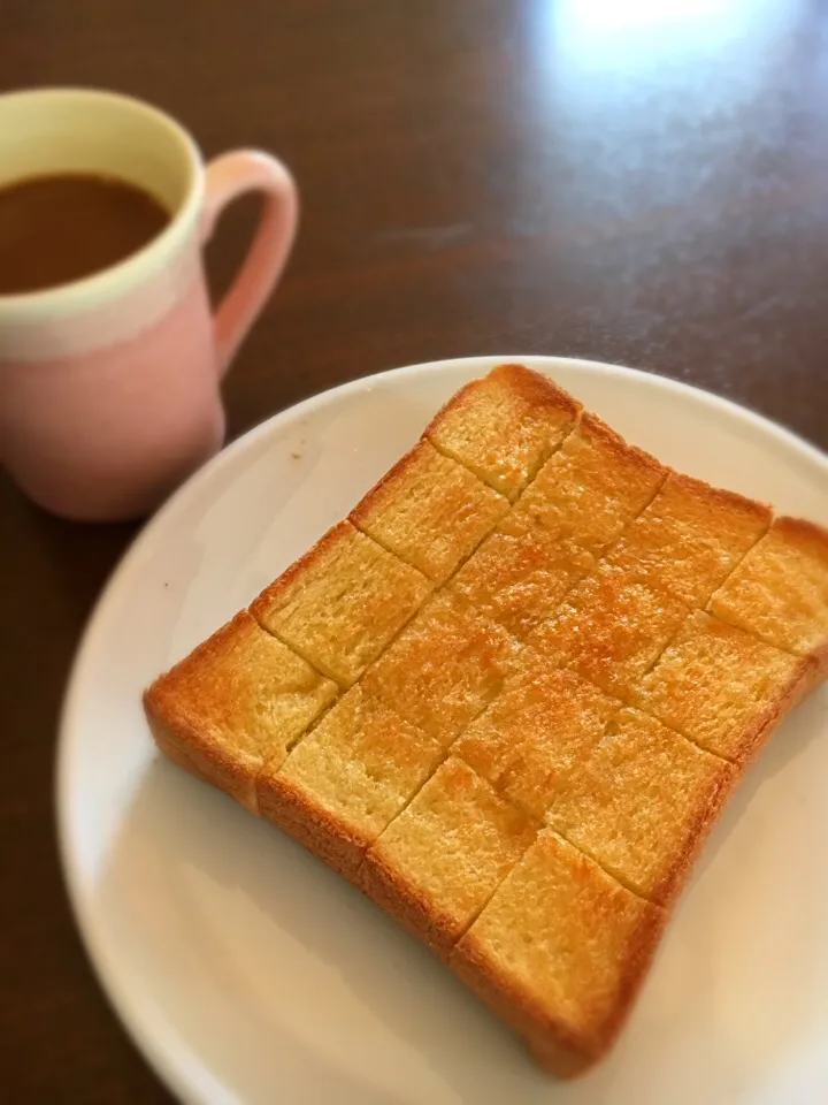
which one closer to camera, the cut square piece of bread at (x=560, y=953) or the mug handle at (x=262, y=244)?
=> The cut square piece of bread.
